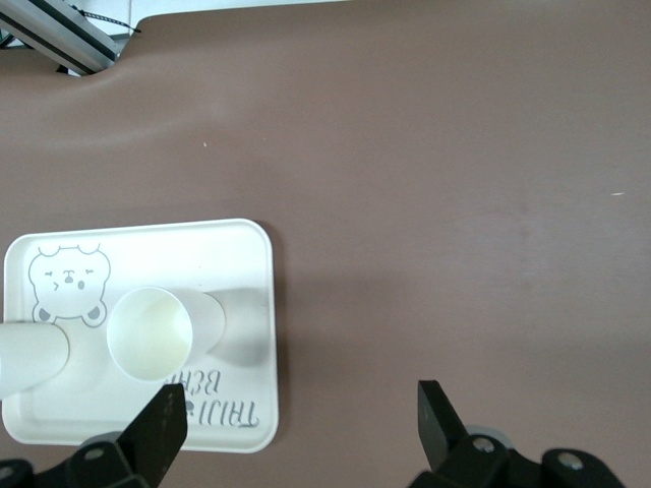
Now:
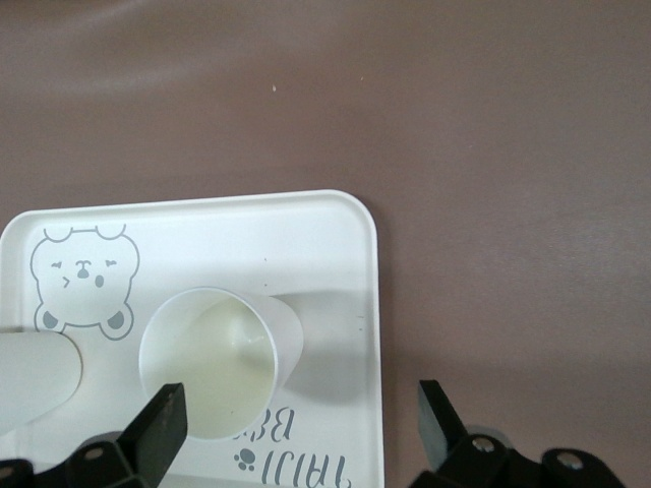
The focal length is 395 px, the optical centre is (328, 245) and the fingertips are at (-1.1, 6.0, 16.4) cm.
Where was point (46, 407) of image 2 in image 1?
[42, 377]
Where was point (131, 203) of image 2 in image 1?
[104, 228]
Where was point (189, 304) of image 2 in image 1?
[140, 299]
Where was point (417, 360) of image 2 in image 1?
[301, 335]
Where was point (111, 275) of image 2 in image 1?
[90, 280]
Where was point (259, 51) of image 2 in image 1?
[195, 118]
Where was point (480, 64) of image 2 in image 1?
[344, 129]
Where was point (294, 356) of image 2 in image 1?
[215, 333]
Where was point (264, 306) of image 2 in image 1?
[192, 300]
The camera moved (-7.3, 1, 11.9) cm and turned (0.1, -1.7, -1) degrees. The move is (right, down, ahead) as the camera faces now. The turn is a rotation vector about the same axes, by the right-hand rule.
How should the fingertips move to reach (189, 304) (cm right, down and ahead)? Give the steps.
In image 1: (140, 299)
Lens distortion: small
Corrected for the turn = (140, 299) rotated by (-0.1, 1.7, 1) degrees = (153, 296)
Shift in x = 153 - 189 = -36 px
Pixels from centre = 153 - 328 = -175 px
Depth = (focal length · move right - pixels from centre · move ahead) / shift = (395 · (-7.3) - (-175) · 11.9) / (-36) = (-2883.5 - (-2082.5)) / (-36) = -801 / (-36) = 22.2 cm
Right of the camera = (x - centre x) · depth / focal length = (189 - 328) · 22.2 / 395 = -7.8 cm
Down from the camera = (y - centre y) · depth / focal length = (304 - 245) · 22.2 / 395 = 3.3 cm
From the fingertips = (right, down, depth) - fingertips = (-7.8, 3.3, 22.2) - (-1.1, 6.0, 16.4) = (-6.7, -2.7, 5.8) cm
Would the fingertips close on that exact spot? no
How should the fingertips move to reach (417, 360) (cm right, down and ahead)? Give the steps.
In image 1: (301, 335)
Lens distortion: small
Corrected for the turn = (301, 335) rotated by (-0.1, 1.7, 1) degrees = (311, 335)
Shift in x = 311 - 417 = -106 px
Pixels from centre = 311 - 328 = -17 px
Depth = (focal length · move right - pixels from centre · move ahead) / shift = (395 · (-7.3) - (-17) · 11.9) / (-106) = (-2883.5 - (-202.3)) / (-106) = -2681.2 / (-106) = 25.3 cm
Right of the camera = (x - centre x) · depth / focal length = (417 - 328) · 25.3 / 395 = 5.7 cm
Down from the camera = (y - centre y) · depth / focal length = (360 - 245) · 25.3 / 395 = 7.4 cm
From the fingertips = (right, down, depth) - fingertips = (5.7, 7.4, 25.3) - (-1.1, 6.0, 16.4) = (6.8, 1.4, 8.9) cm
Would the fingertips close on that exact spot? no
